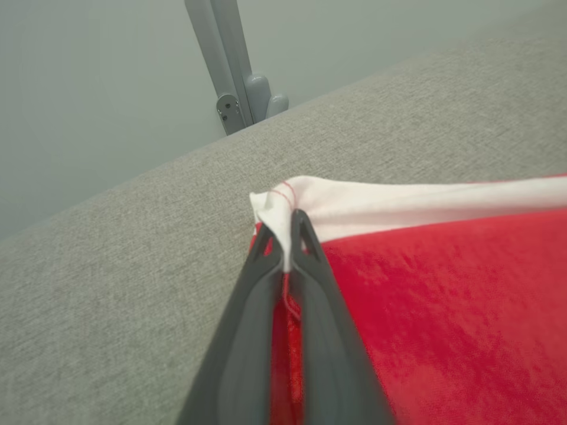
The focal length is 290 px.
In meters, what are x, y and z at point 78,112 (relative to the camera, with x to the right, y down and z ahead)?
(-0.272, -0.133, 0.366)

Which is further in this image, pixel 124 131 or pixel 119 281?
pixel 124 131

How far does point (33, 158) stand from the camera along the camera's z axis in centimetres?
37.7

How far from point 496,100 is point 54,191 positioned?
54.3cm

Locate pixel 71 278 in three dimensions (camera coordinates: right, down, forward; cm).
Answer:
(-9.7, 3.0, 12.7)

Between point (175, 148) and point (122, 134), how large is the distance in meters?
0.08

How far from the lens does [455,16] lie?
529mm

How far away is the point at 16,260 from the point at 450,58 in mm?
315

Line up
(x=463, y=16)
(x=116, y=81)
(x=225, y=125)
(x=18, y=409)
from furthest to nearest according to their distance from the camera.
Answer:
(x=463, y=16), (x=225, y=125), (x=116, y=81), (x=18, y=409)

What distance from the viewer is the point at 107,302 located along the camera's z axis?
116 millimetres

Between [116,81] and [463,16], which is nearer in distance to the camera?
[116,81]

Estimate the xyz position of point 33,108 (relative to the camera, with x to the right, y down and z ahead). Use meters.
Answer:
(-0.313, -0.131, 0.338)

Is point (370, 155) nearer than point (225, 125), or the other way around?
point (370, 155)

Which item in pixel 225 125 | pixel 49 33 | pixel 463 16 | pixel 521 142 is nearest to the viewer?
pixel 521 142

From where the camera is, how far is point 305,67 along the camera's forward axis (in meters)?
0.49

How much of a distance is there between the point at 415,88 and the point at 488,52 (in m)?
0.08

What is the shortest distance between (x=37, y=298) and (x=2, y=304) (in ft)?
0.06

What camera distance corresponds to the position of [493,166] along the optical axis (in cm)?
13.5

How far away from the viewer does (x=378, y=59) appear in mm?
535

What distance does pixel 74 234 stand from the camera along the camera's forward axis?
0.15 metres

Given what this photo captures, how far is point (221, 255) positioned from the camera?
123mm

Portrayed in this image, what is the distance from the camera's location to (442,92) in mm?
186

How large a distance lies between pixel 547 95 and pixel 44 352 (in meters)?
0.29
